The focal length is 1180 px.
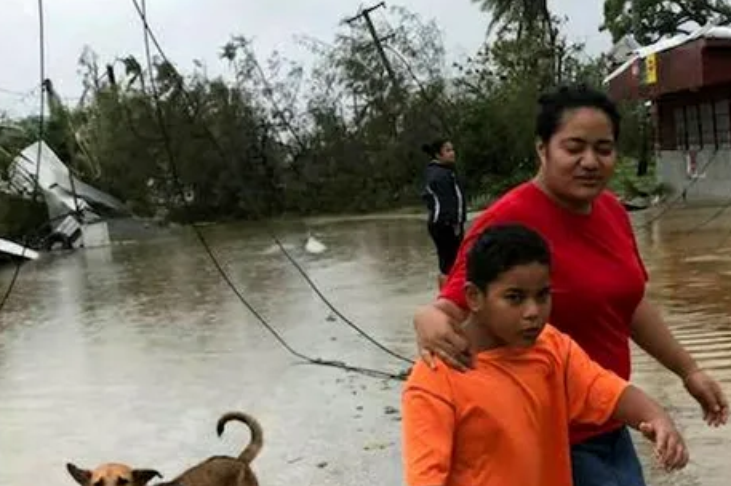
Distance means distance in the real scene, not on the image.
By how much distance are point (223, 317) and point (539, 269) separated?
11023 millimetres

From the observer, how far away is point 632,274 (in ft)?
9.25

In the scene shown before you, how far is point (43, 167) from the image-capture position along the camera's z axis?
3011 cm

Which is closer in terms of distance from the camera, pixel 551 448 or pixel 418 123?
pixel 551 448

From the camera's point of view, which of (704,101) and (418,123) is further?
(418,123)

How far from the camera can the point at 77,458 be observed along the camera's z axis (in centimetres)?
721

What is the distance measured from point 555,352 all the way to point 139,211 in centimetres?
3381

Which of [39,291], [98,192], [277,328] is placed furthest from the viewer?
[98,192]

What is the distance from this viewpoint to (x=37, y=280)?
20.6 m

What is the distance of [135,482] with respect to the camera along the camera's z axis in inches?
150

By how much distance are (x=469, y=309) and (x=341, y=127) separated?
33931 millimetres

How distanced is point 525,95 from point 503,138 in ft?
4.75

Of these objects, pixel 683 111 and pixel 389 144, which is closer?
pixel 683 111

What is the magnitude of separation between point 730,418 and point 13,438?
4613 millimetres

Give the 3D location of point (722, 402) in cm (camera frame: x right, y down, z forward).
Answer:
(90, 40, 288)

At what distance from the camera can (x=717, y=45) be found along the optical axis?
23.7m

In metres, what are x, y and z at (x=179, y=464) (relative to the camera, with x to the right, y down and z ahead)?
(-1.05, 1.26, 6.76)

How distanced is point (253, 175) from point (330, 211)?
247cm

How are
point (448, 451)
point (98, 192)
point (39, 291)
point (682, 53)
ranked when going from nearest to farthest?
point (448, 451) < point (39, 291) < point (682, 53) < point (98, 192)

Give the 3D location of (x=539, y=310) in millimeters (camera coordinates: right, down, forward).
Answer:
(361, 140, 2424)

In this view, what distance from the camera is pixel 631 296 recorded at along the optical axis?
2.80m

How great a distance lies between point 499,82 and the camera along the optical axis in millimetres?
35427

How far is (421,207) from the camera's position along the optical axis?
33.9 m
